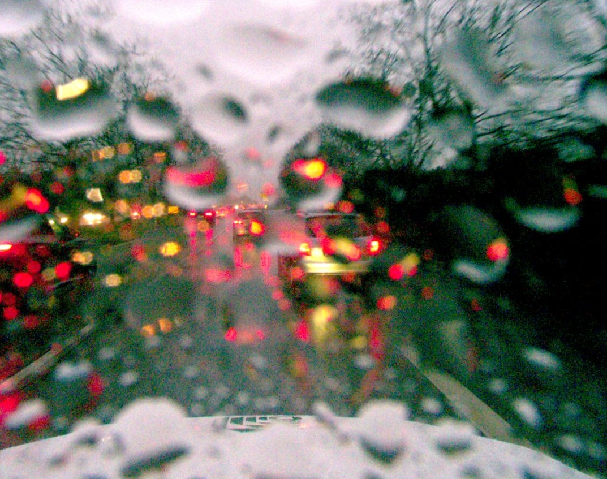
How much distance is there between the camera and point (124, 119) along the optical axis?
30.8 m

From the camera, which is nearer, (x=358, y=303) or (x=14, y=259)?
(x=14, y=259)

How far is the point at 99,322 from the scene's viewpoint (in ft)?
23.2

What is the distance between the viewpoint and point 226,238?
2473cm

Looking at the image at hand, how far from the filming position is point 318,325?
944 centimetres

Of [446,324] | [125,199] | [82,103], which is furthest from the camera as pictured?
[125,199]

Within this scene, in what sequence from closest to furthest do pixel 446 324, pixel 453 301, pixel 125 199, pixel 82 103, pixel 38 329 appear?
pixel 38 329
pixel 446 324
pixel 453 301
pixel 82 103
pixel 125 199

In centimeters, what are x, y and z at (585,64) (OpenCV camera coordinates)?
(903, -564, 1855)

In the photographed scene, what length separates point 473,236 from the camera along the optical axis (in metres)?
19.6

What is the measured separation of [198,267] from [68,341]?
147ft

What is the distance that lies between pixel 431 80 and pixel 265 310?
49.2 feet

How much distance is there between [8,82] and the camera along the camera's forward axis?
50.9 ft

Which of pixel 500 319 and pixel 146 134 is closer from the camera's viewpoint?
pixel 500 319

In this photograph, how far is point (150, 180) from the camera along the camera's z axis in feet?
173

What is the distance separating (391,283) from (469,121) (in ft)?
60.4

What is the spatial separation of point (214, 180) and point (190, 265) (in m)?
17.9

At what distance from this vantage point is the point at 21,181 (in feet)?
114

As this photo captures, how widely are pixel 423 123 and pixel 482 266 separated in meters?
13.9

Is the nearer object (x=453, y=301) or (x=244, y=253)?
(x=453, y=301)

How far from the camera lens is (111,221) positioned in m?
58.1

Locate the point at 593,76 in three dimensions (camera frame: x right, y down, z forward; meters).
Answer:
(7.79, -4.43, 15.61)

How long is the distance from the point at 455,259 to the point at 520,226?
4.93 meters

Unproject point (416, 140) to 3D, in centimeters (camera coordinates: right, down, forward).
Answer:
(656, -590, 3344)
